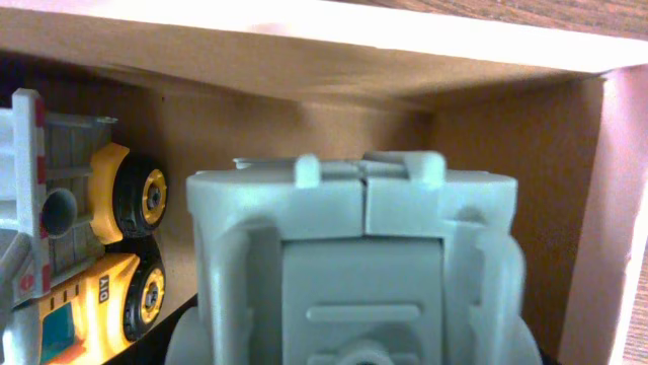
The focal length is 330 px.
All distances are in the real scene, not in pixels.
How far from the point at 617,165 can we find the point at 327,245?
59mm

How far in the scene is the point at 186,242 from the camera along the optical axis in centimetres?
15.1

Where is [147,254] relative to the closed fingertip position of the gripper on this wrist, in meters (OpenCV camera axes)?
(-0.071, -0.005, 0.040)

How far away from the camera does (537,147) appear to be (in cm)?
8.3

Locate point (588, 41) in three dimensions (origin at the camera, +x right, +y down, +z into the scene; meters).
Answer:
(0.043, -0.022, 0.052)

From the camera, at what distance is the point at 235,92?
13.2 cm

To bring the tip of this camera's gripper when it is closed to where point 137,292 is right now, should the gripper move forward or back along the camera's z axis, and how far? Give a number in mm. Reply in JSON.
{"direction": "forward", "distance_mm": 27}

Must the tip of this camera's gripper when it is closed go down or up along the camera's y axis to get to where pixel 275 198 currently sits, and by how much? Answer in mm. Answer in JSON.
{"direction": "up", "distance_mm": 32}

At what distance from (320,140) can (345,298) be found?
0.328 ft

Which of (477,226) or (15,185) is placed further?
(15,185)

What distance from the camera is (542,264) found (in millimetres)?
82

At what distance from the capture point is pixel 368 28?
0.172 feet

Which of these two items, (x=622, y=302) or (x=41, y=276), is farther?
(x=41, y=276)

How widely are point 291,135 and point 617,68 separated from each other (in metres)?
0.111

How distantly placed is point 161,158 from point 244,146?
0.037 metres

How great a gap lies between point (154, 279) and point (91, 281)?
0.104 ft

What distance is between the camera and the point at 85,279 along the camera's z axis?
102mm

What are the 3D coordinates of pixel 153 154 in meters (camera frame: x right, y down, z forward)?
(-0.074, -0.012, 0.145)

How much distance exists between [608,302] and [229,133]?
0.136 metres

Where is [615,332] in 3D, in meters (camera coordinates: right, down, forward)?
(0.058, 0.030, 0.065)

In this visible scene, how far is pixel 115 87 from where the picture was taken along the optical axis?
140mm

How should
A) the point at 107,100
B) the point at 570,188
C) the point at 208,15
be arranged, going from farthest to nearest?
the point at 107,100
the point at 570,188
the point at 208,15

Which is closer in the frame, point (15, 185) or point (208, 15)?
point (208, 15)

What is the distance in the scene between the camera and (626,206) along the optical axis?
0.062m

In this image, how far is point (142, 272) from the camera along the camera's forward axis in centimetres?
12.6

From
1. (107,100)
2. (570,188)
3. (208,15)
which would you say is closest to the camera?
(208,15)

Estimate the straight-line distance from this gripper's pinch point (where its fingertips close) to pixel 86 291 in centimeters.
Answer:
7.4
